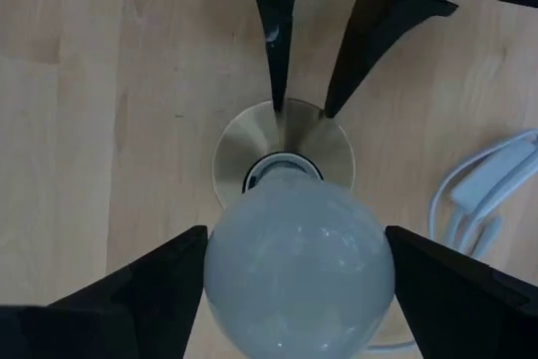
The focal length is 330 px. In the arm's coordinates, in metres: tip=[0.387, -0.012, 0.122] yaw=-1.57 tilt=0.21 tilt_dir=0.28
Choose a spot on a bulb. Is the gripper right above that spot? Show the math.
Bulb: at (299, 273)
Where the gripper would land: (297, 237)
Offset right in the picture ~ 0.000 m
Offset up in the picture ~ -0.002 m
Picture right, in the arm's axes = (cos(yaw), sin(yaw)) = (cos(-1.57), sin(-1.57)) = (0.001, -1.000)
Picture up, in the arm's axes = (-sin(yaw), cos(yaw)) = (1.000, 0.001)
Move = offset right * picture right + offset up * picture up = 0.000 * (0.001, -1.000) + (-0.002) * (1.000, 0.001) = (-0.002, 0.000) m
Goal = tip + move = (0.387, -0.012) + (-0.002, 0.000) = (0.385, -0.012) m
Length of the move = sqrt((-0.002)**2 + 0.000**2) = 0.002 m
Lined up (within 0.02 m)? 0.002 < 0.02, so yes
